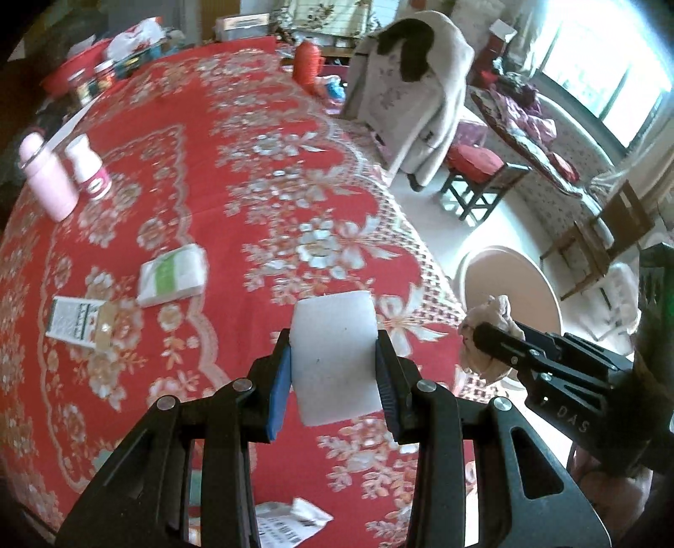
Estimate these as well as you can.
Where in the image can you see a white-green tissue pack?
(174, 274)
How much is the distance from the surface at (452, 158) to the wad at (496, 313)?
142.6 cm
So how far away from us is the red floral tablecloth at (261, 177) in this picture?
32.3 cm
